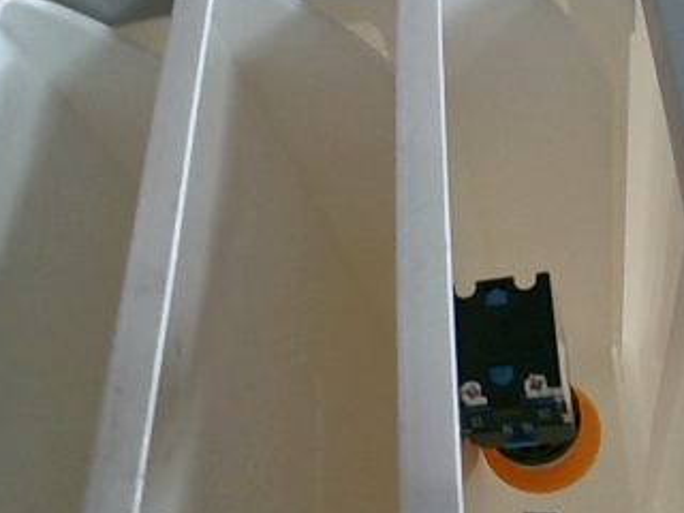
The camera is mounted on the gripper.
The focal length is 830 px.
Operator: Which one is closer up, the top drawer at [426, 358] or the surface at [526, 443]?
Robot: I'd say the top drawer at [426, 358].
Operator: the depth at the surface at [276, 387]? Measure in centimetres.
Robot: I'd say 23.1 centimetres.
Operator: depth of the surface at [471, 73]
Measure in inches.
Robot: Around 9.6 inches.
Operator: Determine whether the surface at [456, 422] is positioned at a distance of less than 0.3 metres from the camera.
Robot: Yes.
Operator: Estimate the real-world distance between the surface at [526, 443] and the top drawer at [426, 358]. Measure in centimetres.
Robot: Just about 6.1 centimetres.
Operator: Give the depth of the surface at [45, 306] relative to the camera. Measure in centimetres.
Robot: About 25.2 centimetres.
